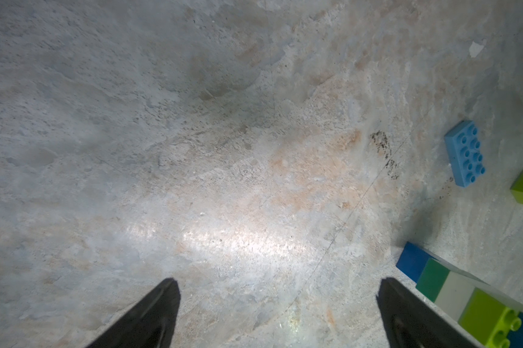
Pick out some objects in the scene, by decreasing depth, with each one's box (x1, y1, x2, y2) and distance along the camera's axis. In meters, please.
1. blue toy brick: [396, 242, 432, 282]; 0.225 m
2. blue toy brick: [445, 120, 486, 187]; 0.220 m
3. lime green toy brick: [416, 258, 450, 302]; 0.194 m
4. lime green toy brick: [458, 289, 521, 348]; 0.151 m

